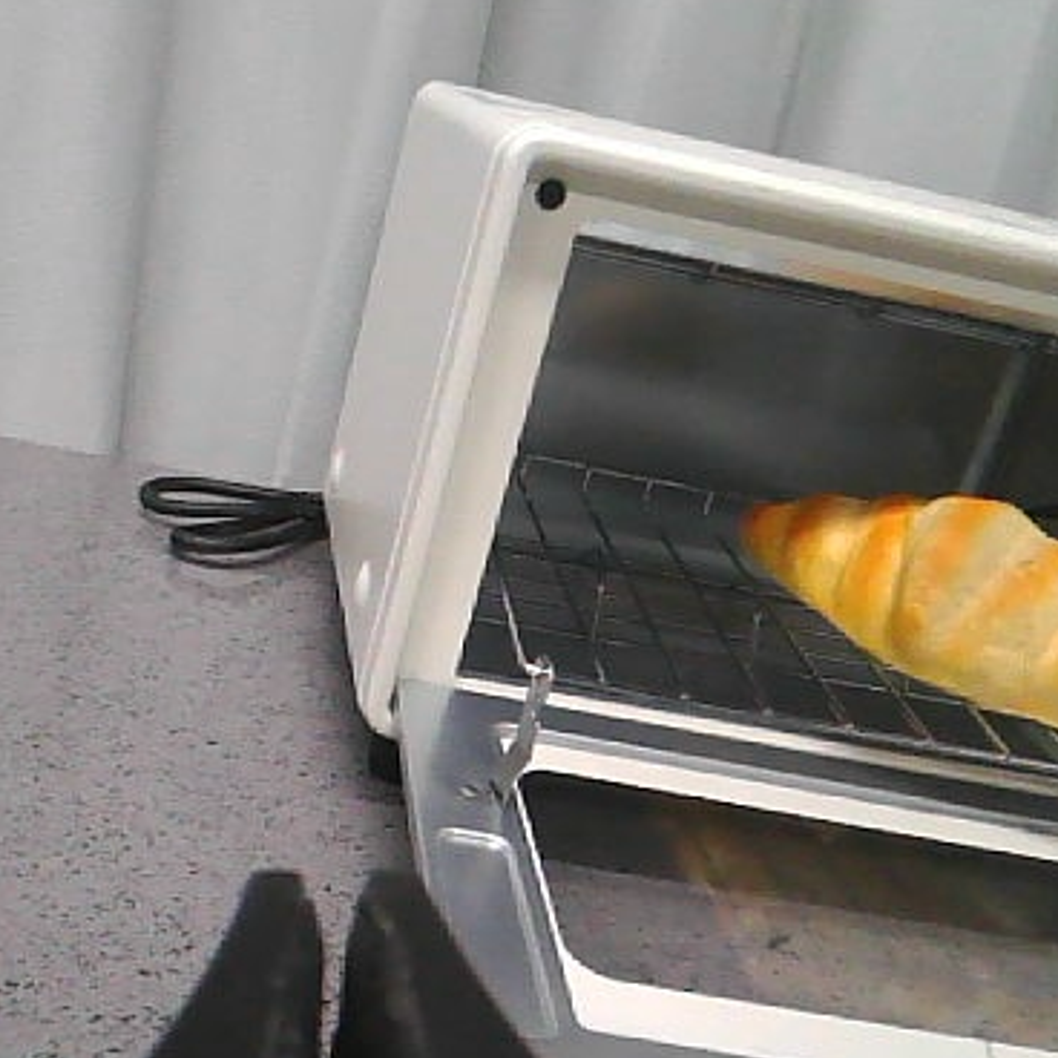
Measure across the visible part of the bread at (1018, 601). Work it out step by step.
Real size ≈ 5.4 cm
Opposite edges: (975, 703), (1047, 536)
Size in the image = √((1047 − 975)² + (703 − 536)²) = 182 px
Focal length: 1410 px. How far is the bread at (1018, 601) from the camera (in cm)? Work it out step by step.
Depth = focal length × real size / size in the image = 1410 × 5.4 / 182 = 41.8 cm
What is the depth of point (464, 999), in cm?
9.0
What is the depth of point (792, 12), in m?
0.669
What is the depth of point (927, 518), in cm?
42.0
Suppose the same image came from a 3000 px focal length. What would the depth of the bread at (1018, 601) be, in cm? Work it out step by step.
Depth = focal length × real size / size in the image = 3000 × 5.4 / 182 = 89.0 cm
